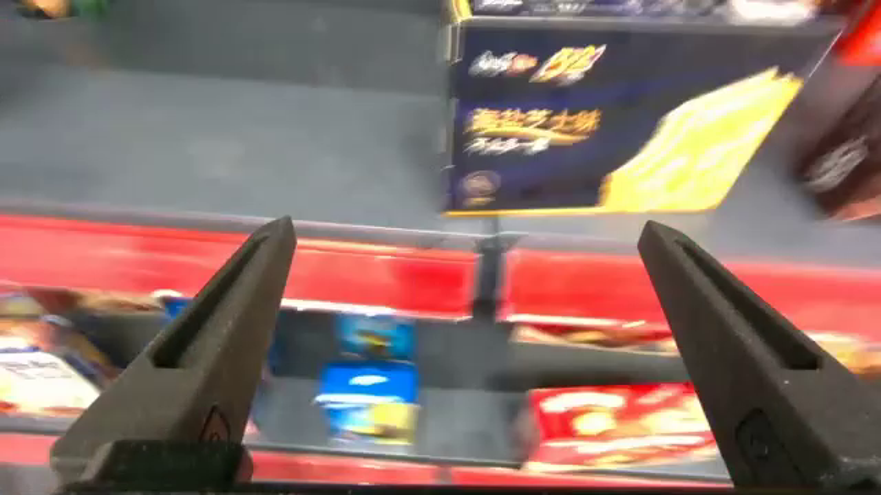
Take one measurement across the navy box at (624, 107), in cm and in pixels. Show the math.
Physical size ≈ 14.8 cm
Edge pixels: (452, 107), (785, 107)
Size in pixels = 785 - 452 = 333 px
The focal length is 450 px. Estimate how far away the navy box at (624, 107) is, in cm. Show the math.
Depth = focal length * physical size / size in pixels = 450 * 14.8 / 333 = 20.0 cm
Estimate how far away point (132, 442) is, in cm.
6.0
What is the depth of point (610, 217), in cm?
25.3
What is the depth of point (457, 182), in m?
0.234
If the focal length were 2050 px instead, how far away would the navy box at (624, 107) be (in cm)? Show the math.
Depth = focal length * physical size / size in pixels = 2050 * 14.8 / 333 = 91.1 cm
